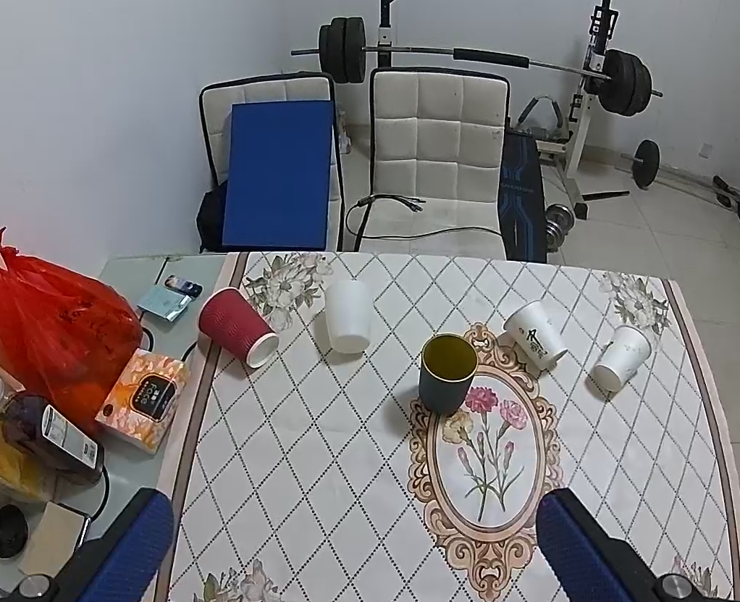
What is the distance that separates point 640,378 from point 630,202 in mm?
2309

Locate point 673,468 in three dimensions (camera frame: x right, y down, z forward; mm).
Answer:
(421, 209, 473)

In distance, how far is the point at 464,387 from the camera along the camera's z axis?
19.13 inches

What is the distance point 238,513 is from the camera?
1.447 feet

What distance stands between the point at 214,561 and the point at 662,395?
2.105 feet

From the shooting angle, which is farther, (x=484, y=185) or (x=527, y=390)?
(x=484, y=185)

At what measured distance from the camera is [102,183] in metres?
0.764

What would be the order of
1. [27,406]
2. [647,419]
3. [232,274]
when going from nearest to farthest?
[27,406] < [647,419] < [232,274]

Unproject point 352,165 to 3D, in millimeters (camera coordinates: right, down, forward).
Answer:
(-64, -528, 1677)

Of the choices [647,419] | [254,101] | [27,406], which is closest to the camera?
[27,406]

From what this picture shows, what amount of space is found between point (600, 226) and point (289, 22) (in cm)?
196.0

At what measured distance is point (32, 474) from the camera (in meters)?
0.407

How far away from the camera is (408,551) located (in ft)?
1.371

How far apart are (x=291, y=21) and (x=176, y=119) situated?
1362 millimetres

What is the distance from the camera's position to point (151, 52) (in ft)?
2.899

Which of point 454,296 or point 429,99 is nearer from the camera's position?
point 454,296

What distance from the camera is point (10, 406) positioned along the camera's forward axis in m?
0.365

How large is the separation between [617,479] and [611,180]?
2.635 m

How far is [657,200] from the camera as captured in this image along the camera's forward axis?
244.8 centimetres

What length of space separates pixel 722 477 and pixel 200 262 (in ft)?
2.940

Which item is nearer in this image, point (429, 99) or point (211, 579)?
point (211, 579)

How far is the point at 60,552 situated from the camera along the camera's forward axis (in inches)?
14.88

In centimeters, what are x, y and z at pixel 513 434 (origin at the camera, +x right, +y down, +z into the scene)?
(17.8, 16.0, 51.2)
